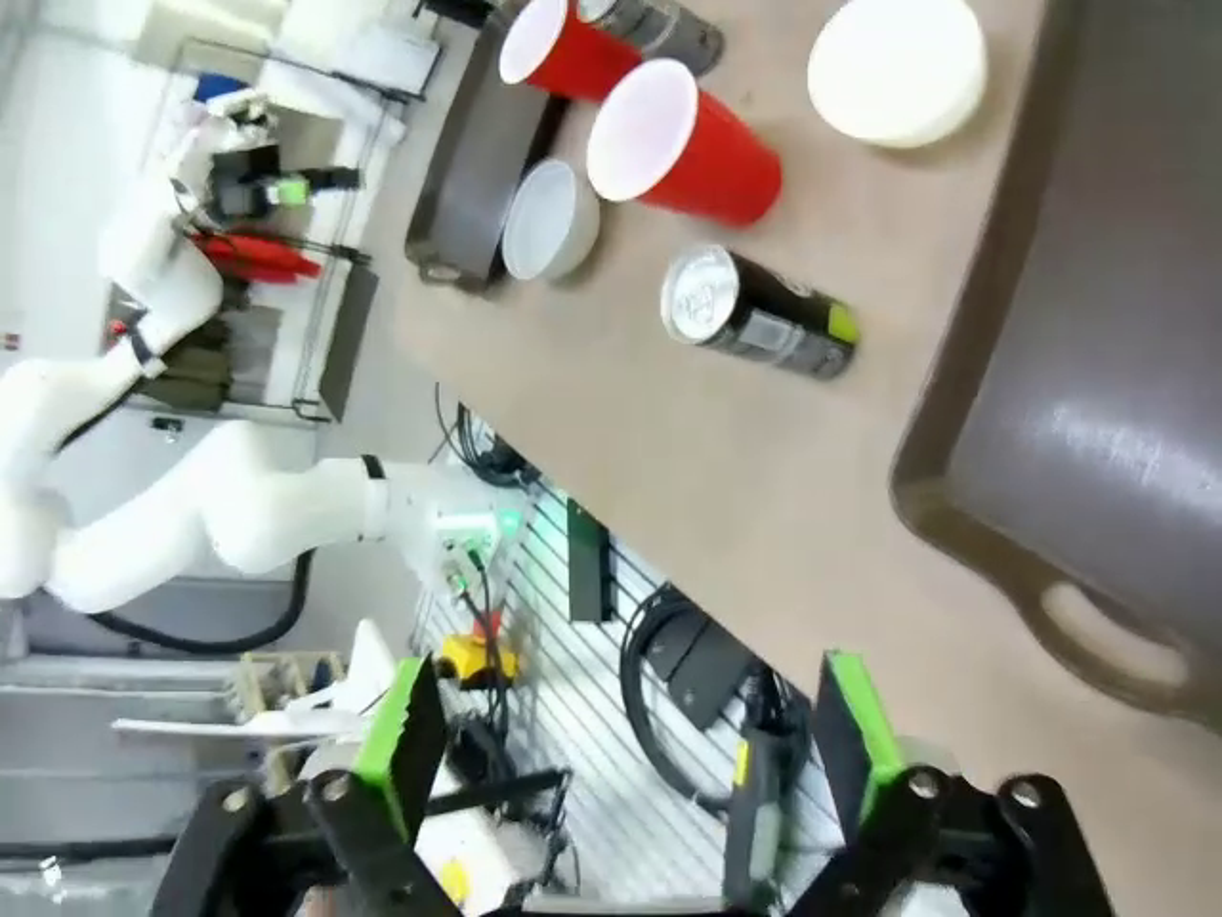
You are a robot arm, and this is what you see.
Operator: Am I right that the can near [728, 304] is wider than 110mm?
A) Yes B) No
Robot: B
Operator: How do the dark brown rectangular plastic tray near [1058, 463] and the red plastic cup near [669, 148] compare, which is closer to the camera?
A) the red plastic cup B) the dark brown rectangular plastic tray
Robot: B
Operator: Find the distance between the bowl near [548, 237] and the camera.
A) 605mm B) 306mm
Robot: A
